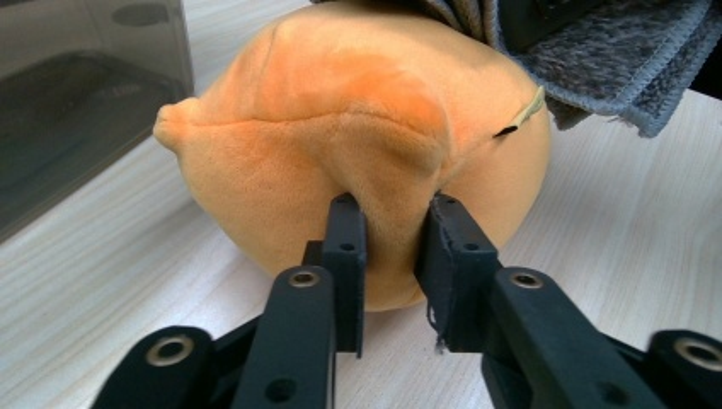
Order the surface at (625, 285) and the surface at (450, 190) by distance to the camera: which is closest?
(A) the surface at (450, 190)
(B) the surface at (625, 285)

(A)

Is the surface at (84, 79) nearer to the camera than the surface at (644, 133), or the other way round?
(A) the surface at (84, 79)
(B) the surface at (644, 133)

(B)

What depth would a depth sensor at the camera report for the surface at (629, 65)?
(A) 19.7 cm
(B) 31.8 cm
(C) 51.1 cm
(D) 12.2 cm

(D)

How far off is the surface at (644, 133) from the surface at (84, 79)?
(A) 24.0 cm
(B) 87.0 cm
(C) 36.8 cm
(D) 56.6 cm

(A)

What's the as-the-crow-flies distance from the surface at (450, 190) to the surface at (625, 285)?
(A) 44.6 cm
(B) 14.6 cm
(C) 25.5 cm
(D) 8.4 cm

(B)

